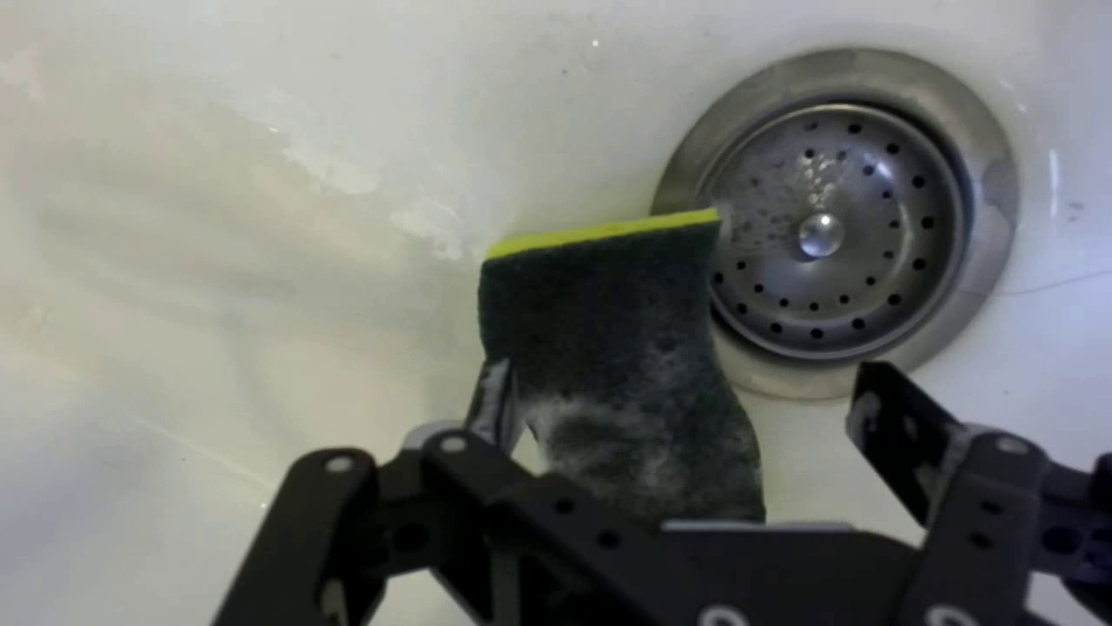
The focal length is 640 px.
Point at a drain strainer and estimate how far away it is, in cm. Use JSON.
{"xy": [831, 189], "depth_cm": 20.8}
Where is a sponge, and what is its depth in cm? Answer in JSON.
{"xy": [592, 292], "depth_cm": 18.1}
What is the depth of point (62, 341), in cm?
22.7
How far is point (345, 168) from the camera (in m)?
0.20
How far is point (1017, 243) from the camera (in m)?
0.20
